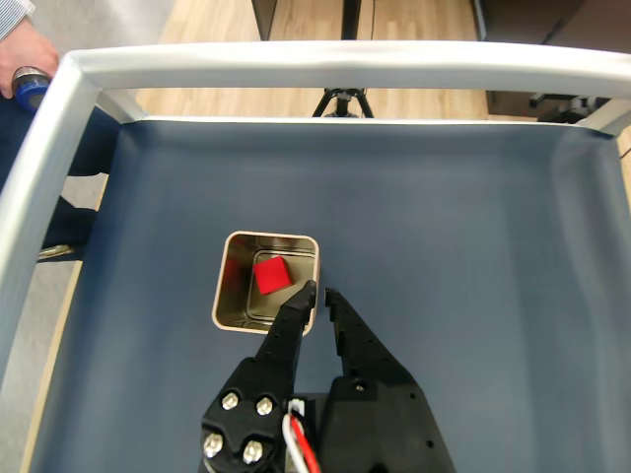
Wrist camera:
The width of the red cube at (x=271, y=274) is 3.5 centimeters.
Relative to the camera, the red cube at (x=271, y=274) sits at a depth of 25.5 centimeters.
